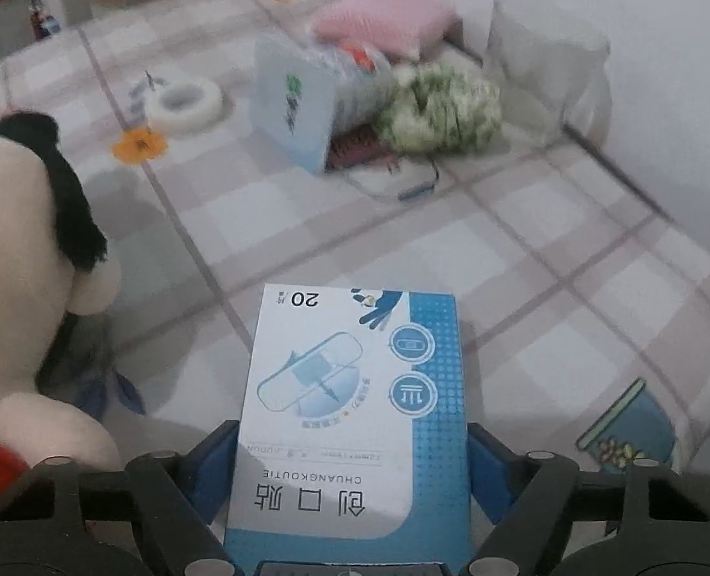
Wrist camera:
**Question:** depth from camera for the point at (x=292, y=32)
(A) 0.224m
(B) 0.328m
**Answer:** (B) 0.328m

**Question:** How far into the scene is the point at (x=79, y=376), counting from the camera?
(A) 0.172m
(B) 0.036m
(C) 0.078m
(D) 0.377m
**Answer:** (A) 0.172m

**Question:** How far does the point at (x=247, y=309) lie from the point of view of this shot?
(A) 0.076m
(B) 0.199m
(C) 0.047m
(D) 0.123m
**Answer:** (B) 0.199m

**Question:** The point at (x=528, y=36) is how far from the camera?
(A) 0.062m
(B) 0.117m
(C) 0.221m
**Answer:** (C) 0.221m

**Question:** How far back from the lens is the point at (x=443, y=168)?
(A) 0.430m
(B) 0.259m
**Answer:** (B) 0.259m

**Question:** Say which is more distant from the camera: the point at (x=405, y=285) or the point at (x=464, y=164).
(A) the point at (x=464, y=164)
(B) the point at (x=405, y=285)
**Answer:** (A) the point at (x=464, y=164)

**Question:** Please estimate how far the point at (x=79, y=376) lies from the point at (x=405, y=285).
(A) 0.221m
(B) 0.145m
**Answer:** (B) 0.145m

